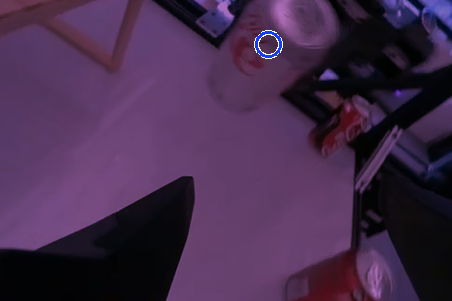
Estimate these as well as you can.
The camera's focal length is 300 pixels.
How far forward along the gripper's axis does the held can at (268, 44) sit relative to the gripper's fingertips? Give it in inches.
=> The gripper's remaining advance to be level with the held can at (268, 44) is 5 inches.
